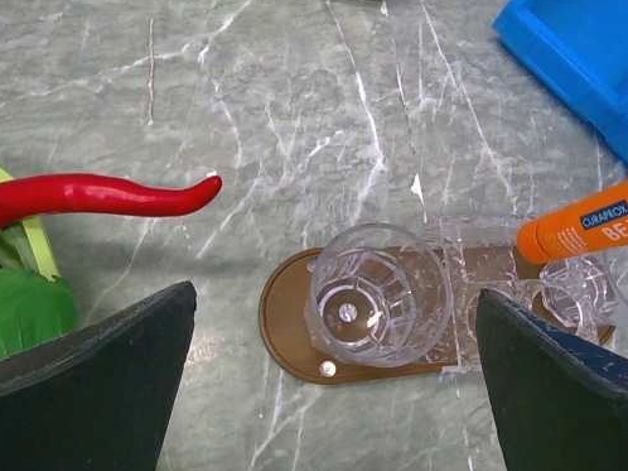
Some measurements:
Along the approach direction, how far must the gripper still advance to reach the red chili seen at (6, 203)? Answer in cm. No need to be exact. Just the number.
10
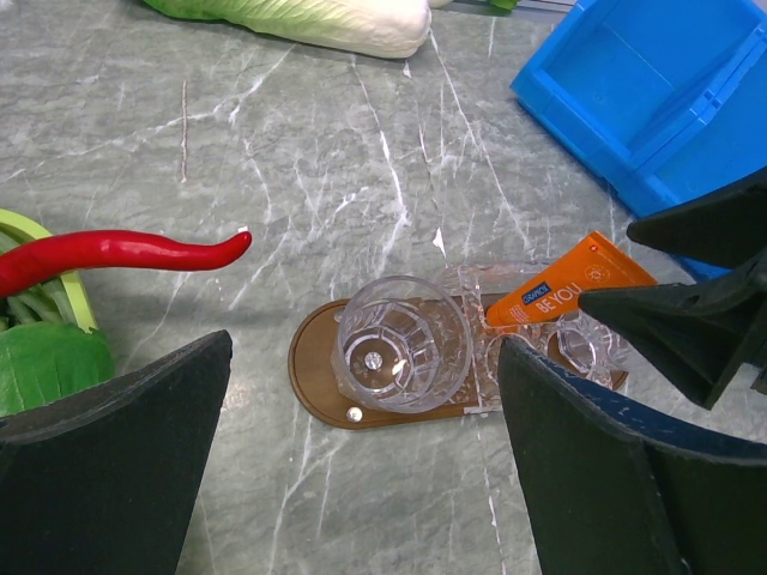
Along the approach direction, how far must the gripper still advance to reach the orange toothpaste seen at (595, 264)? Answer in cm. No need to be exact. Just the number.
11
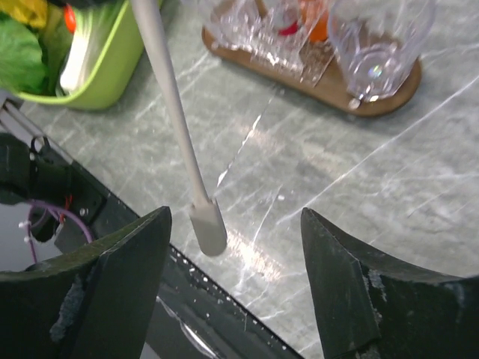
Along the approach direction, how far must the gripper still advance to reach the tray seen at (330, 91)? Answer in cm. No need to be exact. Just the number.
21
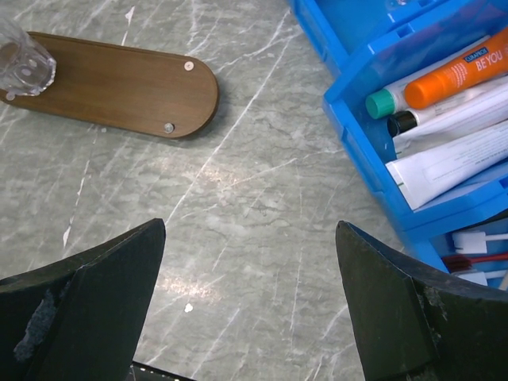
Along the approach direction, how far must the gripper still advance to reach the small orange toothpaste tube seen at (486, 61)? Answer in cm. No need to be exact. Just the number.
22
